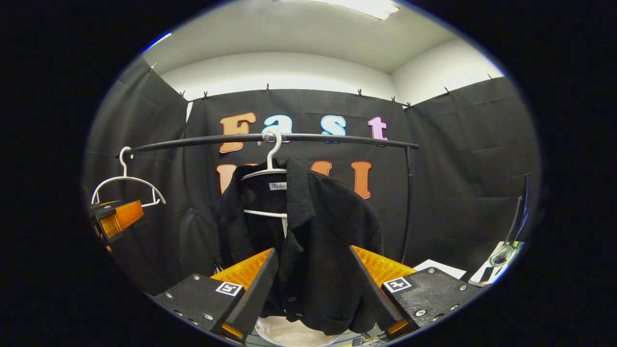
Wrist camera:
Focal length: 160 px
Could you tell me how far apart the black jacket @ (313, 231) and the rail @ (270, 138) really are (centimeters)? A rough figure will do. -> Estimated: 24 cm.
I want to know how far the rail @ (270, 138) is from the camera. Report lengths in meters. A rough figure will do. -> Roughly 0.33 m.
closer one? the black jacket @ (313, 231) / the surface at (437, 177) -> The black jacket @ (313, 231) sits closer.
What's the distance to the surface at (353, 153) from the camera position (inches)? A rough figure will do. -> 46 in or so.
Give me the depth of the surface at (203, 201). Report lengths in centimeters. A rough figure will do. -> It's roughly 102 cm from the lens.
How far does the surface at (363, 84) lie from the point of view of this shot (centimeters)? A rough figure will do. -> Maybe 167 cm.
